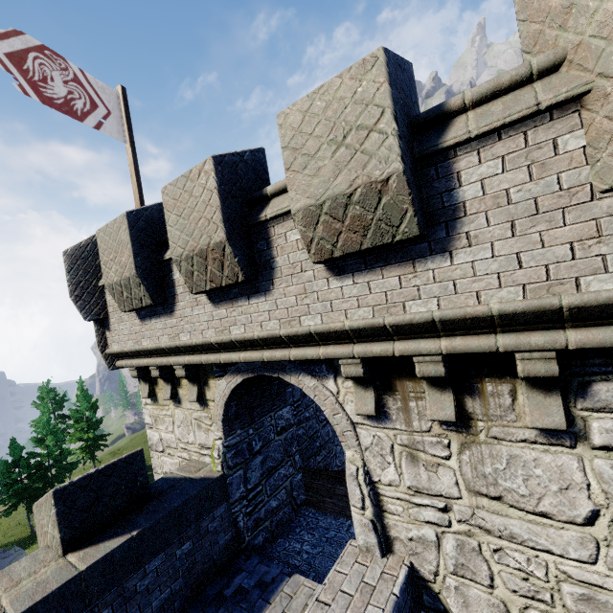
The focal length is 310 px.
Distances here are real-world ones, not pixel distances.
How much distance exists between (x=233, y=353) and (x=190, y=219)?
7.58ft

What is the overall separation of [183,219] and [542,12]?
15.2ft

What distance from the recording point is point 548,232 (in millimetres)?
2703

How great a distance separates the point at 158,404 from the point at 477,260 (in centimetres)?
769

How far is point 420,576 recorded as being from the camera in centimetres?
420

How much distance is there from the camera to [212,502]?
5.89 m

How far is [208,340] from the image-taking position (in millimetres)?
5441

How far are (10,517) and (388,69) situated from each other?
5335cm

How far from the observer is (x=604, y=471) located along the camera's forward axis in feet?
9.87

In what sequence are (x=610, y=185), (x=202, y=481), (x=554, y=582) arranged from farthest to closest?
1. (x=202, y=481)
2. (x=554, y=582)
3. (x=610, y=185)

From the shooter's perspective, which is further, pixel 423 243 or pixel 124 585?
pixel 124 585

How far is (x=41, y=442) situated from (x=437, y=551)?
38.3 m

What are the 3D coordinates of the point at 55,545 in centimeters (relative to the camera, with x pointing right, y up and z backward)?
(-380, -362, -464)

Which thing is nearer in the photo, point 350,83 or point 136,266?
point 350,83

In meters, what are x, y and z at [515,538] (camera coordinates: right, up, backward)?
(2.39, -2.66, -3.50)

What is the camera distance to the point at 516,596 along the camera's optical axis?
3.56 m

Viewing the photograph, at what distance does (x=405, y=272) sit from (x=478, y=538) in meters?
3.37

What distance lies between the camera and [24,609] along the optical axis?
3693 millimetres

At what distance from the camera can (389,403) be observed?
166 inches

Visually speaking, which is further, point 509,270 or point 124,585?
point 124,585

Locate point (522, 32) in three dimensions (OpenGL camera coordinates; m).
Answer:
(2.02, 2.57, -2.87)

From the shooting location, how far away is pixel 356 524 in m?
4.47

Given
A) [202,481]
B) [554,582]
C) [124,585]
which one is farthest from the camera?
[202,481]
